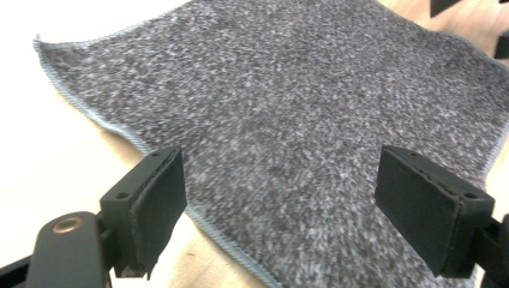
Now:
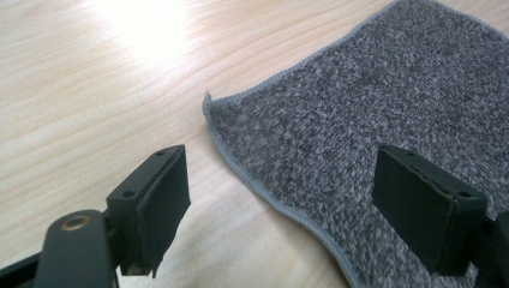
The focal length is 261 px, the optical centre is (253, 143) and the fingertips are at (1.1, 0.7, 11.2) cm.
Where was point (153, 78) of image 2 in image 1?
out of view
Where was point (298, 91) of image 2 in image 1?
[150, 36]
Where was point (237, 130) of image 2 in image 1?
[80, 69]
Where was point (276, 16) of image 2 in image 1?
out of view
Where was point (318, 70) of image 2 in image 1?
[174, 18]
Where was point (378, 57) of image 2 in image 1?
[241, 7]
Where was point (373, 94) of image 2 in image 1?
[228, 36]
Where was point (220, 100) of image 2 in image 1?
[61, 43]
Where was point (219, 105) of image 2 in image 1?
[59, 47]
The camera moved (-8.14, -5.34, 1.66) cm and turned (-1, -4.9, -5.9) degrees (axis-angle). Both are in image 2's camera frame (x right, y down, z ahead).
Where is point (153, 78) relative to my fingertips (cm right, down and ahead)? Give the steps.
In image 1: out of view, so can't triangulate
Estimated depth ≈ 17.7 cm
Right of the camera = (x − centre x) × depth / focal length = (153 − 253) × 17.7 / 261 = -6.8 cm
Down from the camera = (y − centre y) × depth / focal length = (78 − 143) × 17.7 / 261 = -4.4 cm
From the fingertips = (right, down, depth) − fingertips = (-6.8, -4.4, 17.7) − (1.1, 0.7, 11.2) = (-7.9, -5.1, 6.5) cm
Would closing now pinch that exact spot? no
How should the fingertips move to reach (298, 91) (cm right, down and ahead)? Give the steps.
In image 1: (150, 36)
Lens distortion: small
Corrected for the turn = (150, 36) rotated by (1, 4.9, 5.9) degrees = (186, 25)
Shift in x = 186 − 298 = -112 px
Pixels from centre = 186 − 253 = -67 px
Depth = (focal length × move right − pixels from centre × move ahead) / shift = (261 × (-8.14) − (-67) × 1.66) / (-112) = (-2124.54 − (-111.22)) / (-112) = -2013.32 / (-112) = 18.0 cm
Right of the camera = (x − centre x) × depth / focal length = (298 − 253) × 18.0 / 261 = 3.1 cm
Down from the camera = (y − centre y) × depth / focal length = (91 − 143) × 18.0 / 261 = -3.6 cm
From the fingertips = (right, down, depth) − fingertips = (3.1, -3.6, 18.0) − (1.1, 0.7, 11.2) = (2.0, -4.3, 6.8) cm
Would closing now pinch that exact spot? no
